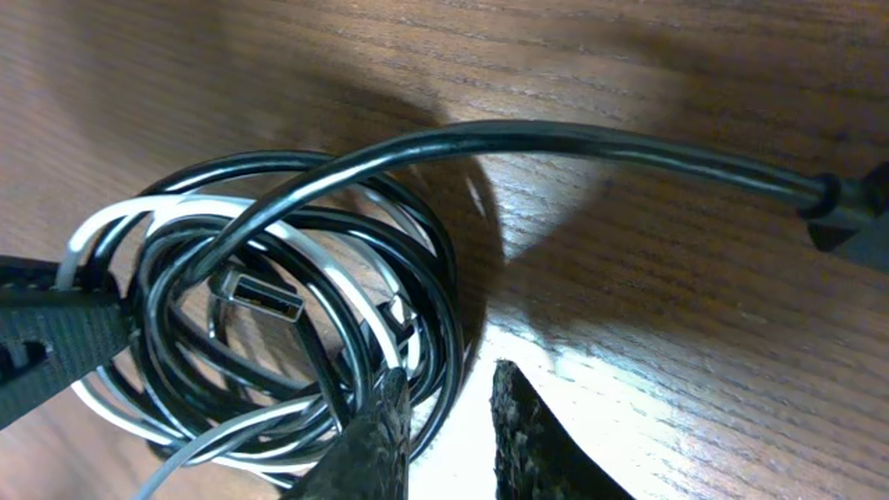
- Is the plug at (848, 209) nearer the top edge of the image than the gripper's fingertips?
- Yes
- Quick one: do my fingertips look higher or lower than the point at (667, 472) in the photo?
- Higher
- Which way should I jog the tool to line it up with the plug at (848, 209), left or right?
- Right!
